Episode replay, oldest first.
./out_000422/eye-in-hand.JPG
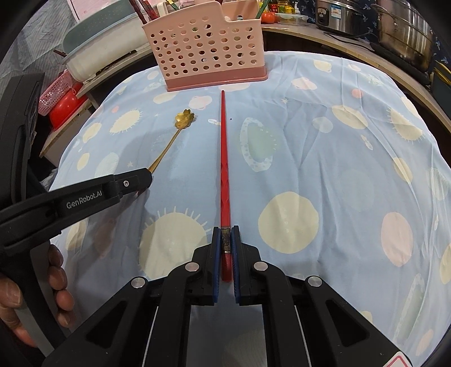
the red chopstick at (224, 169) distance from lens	15.3 cm
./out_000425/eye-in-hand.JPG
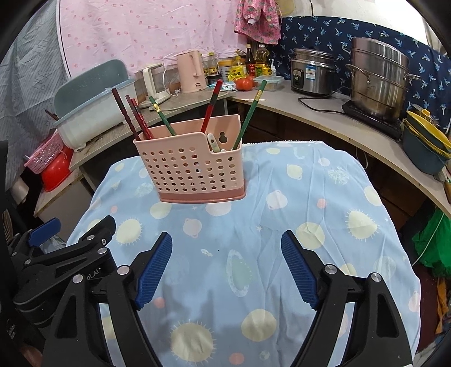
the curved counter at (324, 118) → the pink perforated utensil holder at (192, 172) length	53.0 cm
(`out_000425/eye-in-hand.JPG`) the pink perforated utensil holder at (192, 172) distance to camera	29.6 cm
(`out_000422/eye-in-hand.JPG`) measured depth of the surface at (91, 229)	15.1 cm
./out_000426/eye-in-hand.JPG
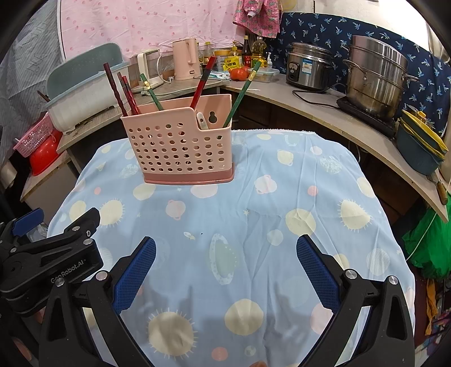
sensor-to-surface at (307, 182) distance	29.8 cm
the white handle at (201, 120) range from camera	29.1 cm
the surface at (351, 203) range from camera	25.3 cm
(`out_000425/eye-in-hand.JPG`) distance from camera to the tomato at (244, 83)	81.2 cm
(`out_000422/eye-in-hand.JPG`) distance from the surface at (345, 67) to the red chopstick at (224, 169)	31.5 cm
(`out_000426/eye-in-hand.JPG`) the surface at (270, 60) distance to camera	94.3 cm
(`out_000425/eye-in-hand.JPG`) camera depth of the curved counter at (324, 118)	53.0 cm
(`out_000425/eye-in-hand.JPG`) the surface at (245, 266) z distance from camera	24.2 cm
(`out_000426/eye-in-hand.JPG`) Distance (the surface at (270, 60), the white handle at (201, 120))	107.0 cm
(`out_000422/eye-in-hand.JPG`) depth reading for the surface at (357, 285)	8.5 cm
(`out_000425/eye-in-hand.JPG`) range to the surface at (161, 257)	9.1 cm
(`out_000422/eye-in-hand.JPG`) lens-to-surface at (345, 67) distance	21.0 cm
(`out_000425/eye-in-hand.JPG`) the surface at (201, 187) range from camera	32.0 cm
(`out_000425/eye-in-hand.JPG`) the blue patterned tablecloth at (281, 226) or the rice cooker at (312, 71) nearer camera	The blue patterned tablecloth
